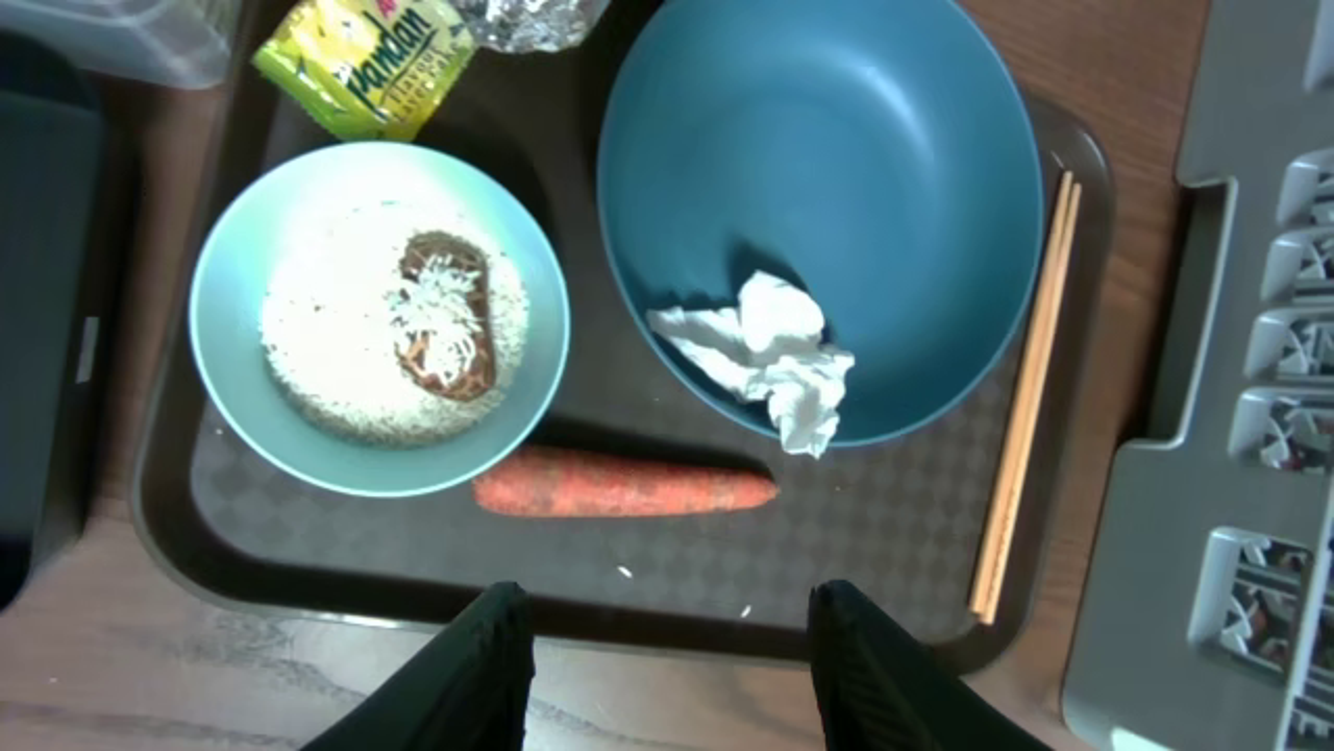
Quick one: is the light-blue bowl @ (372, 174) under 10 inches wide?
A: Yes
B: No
A
